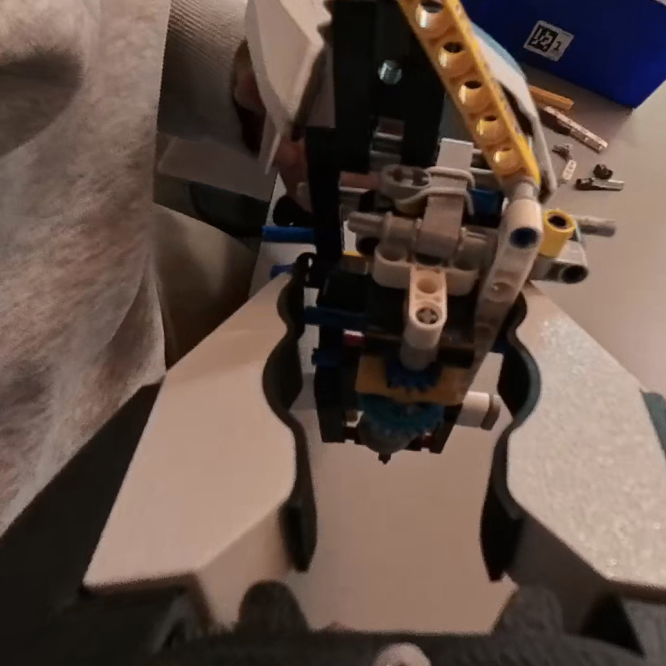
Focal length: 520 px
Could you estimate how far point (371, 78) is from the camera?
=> 0.110 m.
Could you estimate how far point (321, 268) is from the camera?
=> 0.136 m.
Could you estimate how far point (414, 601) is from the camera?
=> 0.238 m.
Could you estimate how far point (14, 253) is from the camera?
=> 0.190 m.
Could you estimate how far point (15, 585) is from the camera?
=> 0.068 m.
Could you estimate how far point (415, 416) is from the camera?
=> 0.131 m.
